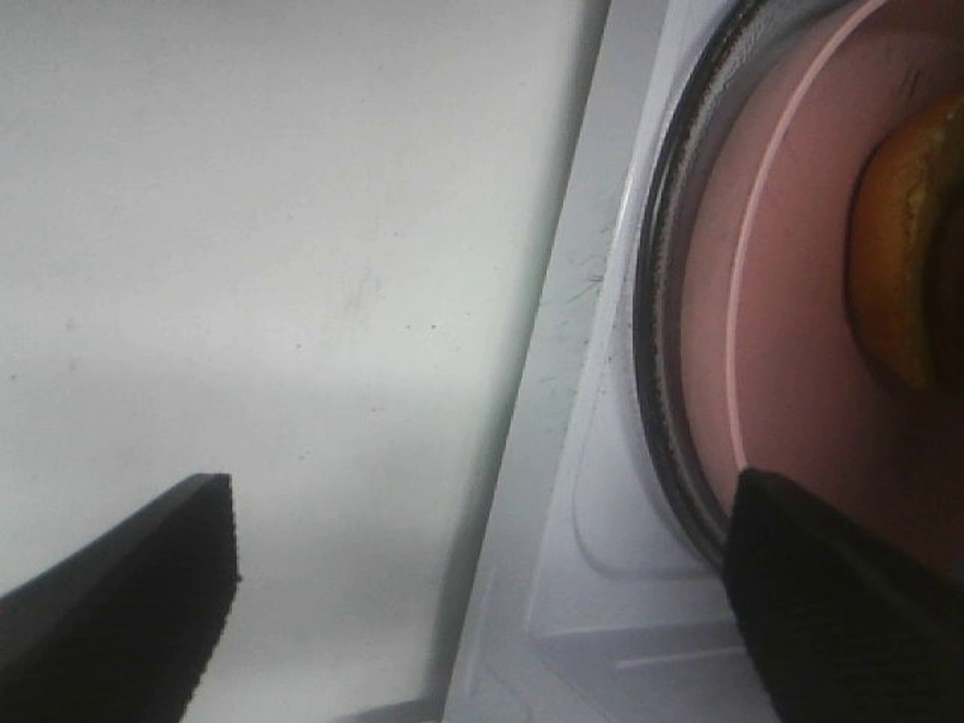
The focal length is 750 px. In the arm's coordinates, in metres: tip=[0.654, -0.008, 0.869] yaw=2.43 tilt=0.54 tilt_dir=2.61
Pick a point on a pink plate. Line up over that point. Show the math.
Pink plate: pixel (784, 347)
Where the gripper would land: (261, 338)
Gap right in the picture ≈ 0.160 m
Gap up in the picture ≈ -0.010 m
Picture right, in the arm's axes = (cos(yaw), sin(yaw)) = (cos(2.43), sin(2.43)) = (-0.757, 0.653)
Picture up, in the arm's axes = (-sin(yaw), cos(yaw)) = (-0.653, -0.757)
Move = gap right · picture right + gap up · picture up = 0.160 · (-0.757, 0.653) + (-0.010) · (-0.653, -0.757) = (-0.115, 0.112) m
Goal = tip + move = (0.654, -0.008) + (-0.115, 0.112) = (0.539, 0.104) m
Length of the move = √((-0.115)² + 0.112²) = 0.161 m
Lined up before the move (within 0.02 m)? 0.161 ≥ 0.02, so no
